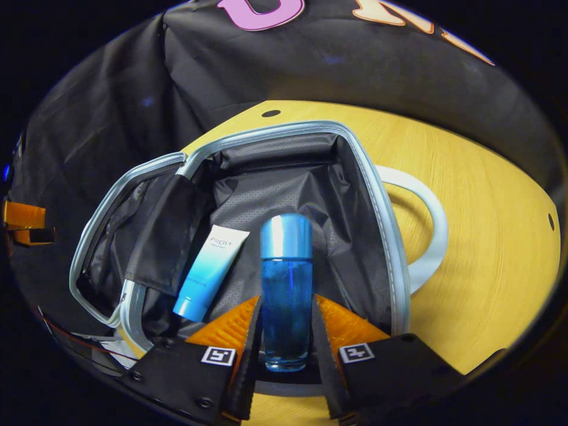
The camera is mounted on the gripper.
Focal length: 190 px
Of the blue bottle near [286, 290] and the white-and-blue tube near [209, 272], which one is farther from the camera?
white-and-blue tube
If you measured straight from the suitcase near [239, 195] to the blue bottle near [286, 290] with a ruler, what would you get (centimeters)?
17.8
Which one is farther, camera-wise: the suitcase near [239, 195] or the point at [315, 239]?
suitcase near [239, 195]
